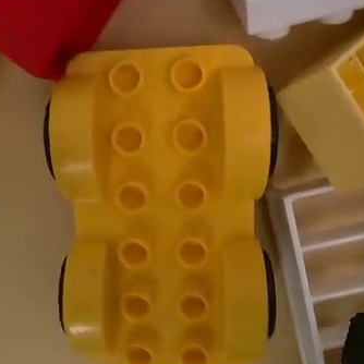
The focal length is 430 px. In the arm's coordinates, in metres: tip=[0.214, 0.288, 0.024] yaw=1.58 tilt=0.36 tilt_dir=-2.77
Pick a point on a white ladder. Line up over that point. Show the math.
White ladder: pixel (308, 302)
Going straight down, the gripper lands at: (152, 301)
Offset right in the picture ≈ 0.046 m
Offset up in the picture ≈ -0.005 m
Picture right, in the arm's axes = (cos(yaw), sin(yaw)) = (cos(1.58), sin(1.58)) = (-0.009, 1.000)
Picture up, in the arm's axes = (-sin(yaw), cos(yaw)) = (-1.000, -0.009)
Move = offset right × picture right + offset up × picture up = 0.046 × (-0.009, 1.000) + (-0.005) × (-1.000, -0.009) = (0.005, 0.046) m
New position = tip + move = (0.214, 0.288) + (0.005, 0.046) = (0.219, 0.334) m
Length of the move = √(0.005² + 0.046²) = 0.046 m
Lined up already (within 0.02 m)? 0.046 ≥ 0.02, so no
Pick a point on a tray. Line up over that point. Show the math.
Tray: pixel (1, 249)
Going straight down, the gripper lands at: (152, 301)
Offset right in the picture ≈ -0.058 m
Offset up in the picture ≈ 0.005 m
Picture right, in the arm's axes = (cos(yaw), sin(yaw)) = (cos(1.58), sin(1.58)) = (-0.009, 1.000)
Picture up, in the arm's axes = (-sin(yaw), cos(yaw)) = (-1.000, -0.009)
Move = offset right × picture right + offset up × picture up = -0.058 × (-0.009, 1.000) + 0.005 × (-1.000, -0.009) = (-0.004, -0.058) m
New position = tip + move = (0.214, 0.288) + (-0.004, -0.058) = (0.210, 0.230) m
Length of the move = √((-0.004)² + (-0.058)²) = 0.058 m
Lined up already (within 0.02 m)? 0.058 ≥ 0.02, so no
